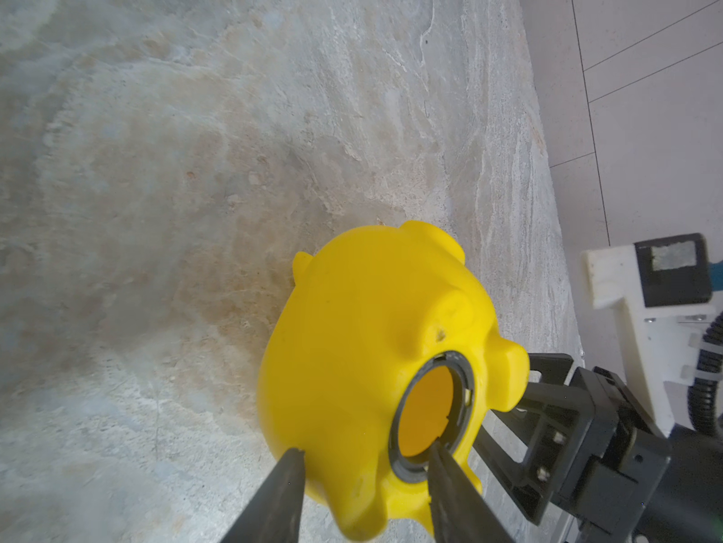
Report the depth value at pixel x=211, y=495.
I'd say 13.8 cm.
How much farther away does pixel x=711, y=201 sit than the yellow piggy bank at x=361, y=328?
27.5 cm more distance.
Which is nearer to the camera, would you say: pixel x=216, y=247 or pixel x=365, y=201?
Pixel x=216, y=247 is closer.
Is it pixel x=574, y=106 or pixel x=197, y=413 that's closer to the camera?
pixel x=197, y=413
What's the z-distance of pixel x=43, y=425 from the camera?
I'd estimate 11.0 cm.
Tell me how far it is between the yellow piggy bank at x=361, y=328 and pixel x=197, y=413.
9.8 cm
what is distance between pixel x=43, y=425 and pixel x=211, y=495
Best guess: 7.0 cm.
